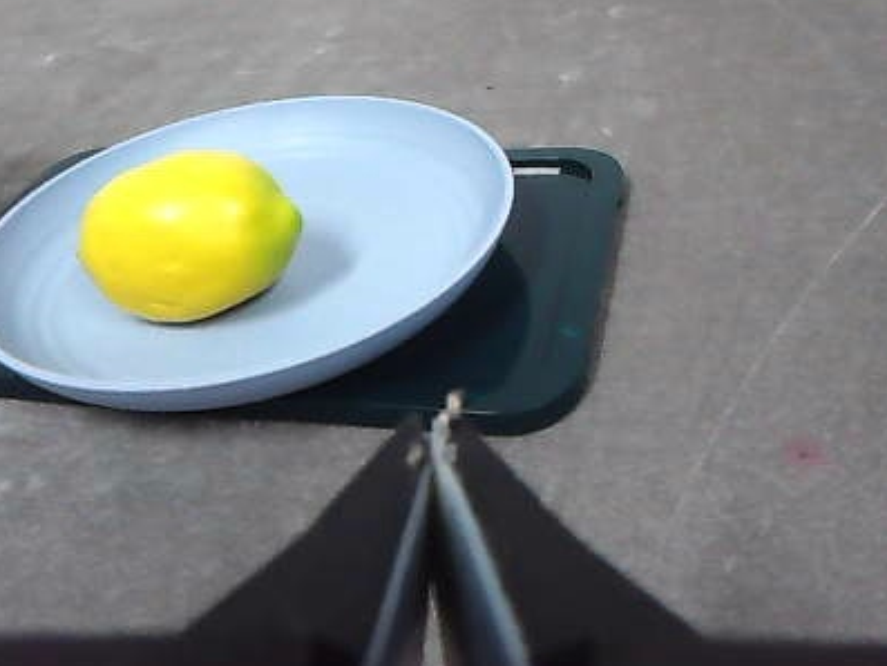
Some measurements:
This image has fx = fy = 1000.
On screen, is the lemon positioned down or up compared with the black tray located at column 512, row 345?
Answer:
up
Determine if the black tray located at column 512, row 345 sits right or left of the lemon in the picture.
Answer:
right
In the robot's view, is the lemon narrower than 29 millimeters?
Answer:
No
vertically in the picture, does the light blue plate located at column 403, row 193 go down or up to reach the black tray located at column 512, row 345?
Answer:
down
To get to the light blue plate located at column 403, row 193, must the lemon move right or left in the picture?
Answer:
right
